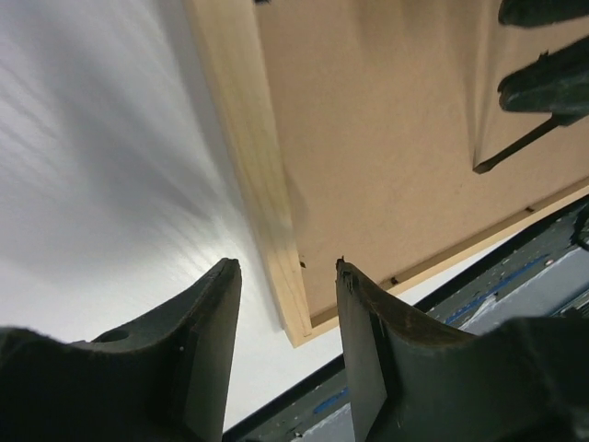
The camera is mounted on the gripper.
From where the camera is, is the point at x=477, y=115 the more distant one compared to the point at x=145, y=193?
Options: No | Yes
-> Yes
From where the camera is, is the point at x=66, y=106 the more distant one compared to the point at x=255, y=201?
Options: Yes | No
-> No
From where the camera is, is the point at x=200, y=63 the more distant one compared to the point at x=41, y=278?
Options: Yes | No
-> No
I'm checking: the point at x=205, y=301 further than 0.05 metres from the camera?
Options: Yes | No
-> Yes
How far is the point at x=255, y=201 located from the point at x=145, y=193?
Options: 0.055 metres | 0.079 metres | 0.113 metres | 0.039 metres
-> 0.039 metres
